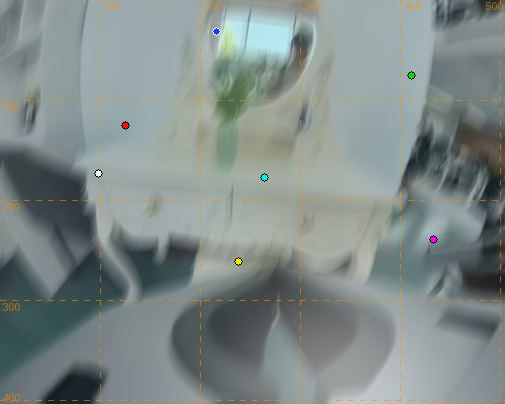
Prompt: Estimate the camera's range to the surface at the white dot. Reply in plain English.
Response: It's about 17.0 inches away.

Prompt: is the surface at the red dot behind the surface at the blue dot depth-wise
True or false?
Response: true

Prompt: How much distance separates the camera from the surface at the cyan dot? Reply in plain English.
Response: Roughly 18.2 inches from the viewpoint.

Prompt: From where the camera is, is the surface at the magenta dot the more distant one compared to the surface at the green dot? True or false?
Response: true

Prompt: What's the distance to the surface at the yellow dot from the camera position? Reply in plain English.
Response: Close to 25.7 inches.

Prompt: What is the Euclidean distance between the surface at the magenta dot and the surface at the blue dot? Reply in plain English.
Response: Close to 100.7 inches.

